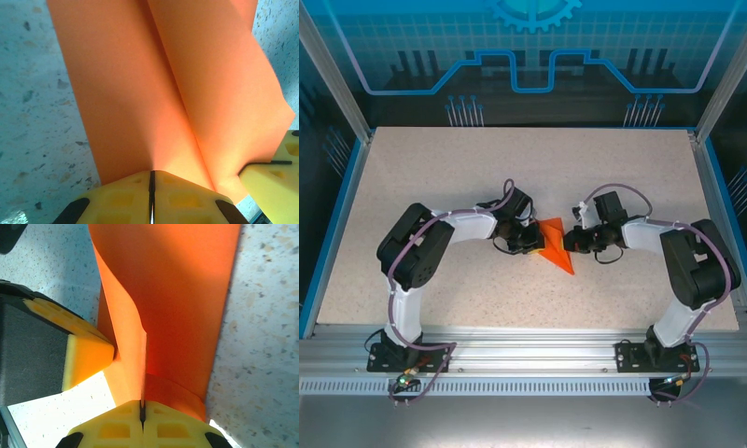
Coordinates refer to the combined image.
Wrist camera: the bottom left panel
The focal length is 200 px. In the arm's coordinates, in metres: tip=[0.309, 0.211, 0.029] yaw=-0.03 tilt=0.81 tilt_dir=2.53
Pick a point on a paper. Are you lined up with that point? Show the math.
Paper: at (180, 291)
Where the gripper would land, going straight down: (166, 400)
Offset right in the picture ≈ 0.005 m
Offset up in the picture ≈ 0.059 m
Picture right, in the arm's axes = (cos(yaw), sin(yaw)) = (cos(-0.03), sin(-0.03)) = (1.000, -0.030)
Picture up, in the arm's axes = (-sin(yaw), cos(yaw)) = (0.030, 1.000)
Move = offset right × picture right + offset up × picture up = 0.005 × (1.000, -0.030) + 0.059 × (0.030, 1.000) = (0.007, 0.059) m
Target = tip + move = (0.309, 0.211) + (0.007, 0.059) = (0.316, 0.270) m
Distance to move = √(0.007² + 0.059²) = 0.059 m
Lined up (within 0.02 m)? 0.059 ≥ 0.02, so no
